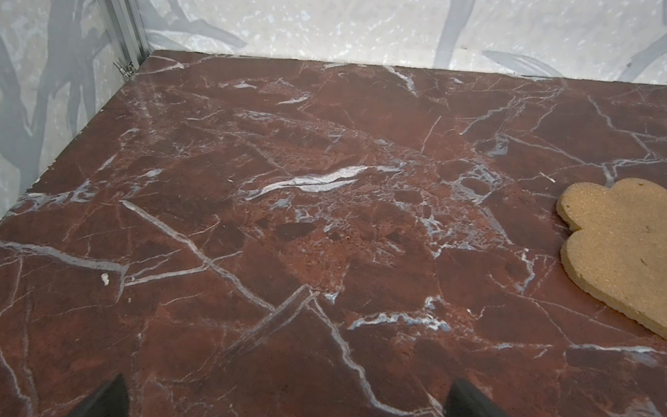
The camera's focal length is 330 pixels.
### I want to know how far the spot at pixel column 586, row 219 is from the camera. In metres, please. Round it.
0.25 m

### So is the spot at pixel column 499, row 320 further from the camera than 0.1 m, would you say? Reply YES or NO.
YES

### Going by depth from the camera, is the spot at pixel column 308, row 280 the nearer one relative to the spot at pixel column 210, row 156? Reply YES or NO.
YES

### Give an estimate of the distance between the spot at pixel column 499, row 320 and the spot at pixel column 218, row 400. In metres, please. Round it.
0.16 m

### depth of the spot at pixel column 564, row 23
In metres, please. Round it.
0.40 m

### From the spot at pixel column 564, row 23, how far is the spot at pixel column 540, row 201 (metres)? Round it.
0.24 m

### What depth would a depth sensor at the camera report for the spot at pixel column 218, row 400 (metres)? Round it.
0.15 m

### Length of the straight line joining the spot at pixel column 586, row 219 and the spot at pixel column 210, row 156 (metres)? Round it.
0.27 m

